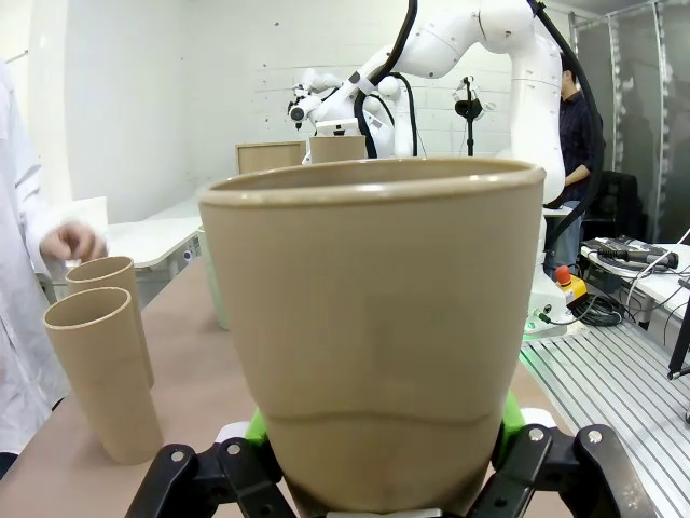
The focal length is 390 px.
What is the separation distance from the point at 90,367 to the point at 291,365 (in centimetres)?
28.1

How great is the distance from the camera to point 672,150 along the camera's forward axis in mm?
2328

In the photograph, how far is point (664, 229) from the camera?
2.555m

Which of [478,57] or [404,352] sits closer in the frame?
[404,352]

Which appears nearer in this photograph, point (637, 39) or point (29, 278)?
point (29, 278)

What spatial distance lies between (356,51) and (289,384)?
3.631 metres

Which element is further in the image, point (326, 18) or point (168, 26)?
point (326, 18)

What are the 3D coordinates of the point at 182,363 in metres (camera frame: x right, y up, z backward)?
(-0.225, -0.134, -0.496)

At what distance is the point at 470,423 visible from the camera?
7.8 cm

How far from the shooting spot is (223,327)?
0.594m

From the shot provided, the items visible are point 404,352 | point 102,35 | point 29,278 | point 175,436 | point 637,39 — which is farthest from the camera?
point 637,39

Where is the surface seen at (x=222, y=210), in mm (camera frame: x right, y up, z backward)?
(-21, 9, -63)

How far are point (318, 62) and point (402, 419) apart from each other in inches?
141.48

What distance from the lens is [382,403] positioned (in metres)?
0.070

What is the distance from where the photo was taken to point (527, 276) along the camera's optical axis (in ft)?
0.232

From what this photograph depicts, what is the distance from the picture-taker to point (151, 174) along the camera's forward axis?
8.435 ft

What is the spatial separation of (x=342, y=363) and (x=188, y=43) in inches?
149.49

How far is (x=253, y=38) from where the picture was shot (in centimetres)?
301.8

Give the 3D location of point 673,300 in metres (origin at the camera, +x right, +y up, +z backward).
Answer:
(0.762, -0.082, -0.679)

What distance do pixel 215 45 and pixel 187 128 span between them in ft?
2.642

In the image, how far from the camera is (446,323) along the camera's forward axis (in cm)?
6.4

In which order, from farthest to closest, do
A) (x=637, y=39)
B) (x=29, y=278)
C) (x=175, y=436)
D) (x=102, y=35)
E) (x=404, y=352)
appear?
(x=637, y=39), (x=102, y=35), (x=29, y=278), (x=175, y=436), (x=404, y=352)

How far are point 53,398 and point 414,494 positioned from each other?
26.77 inches
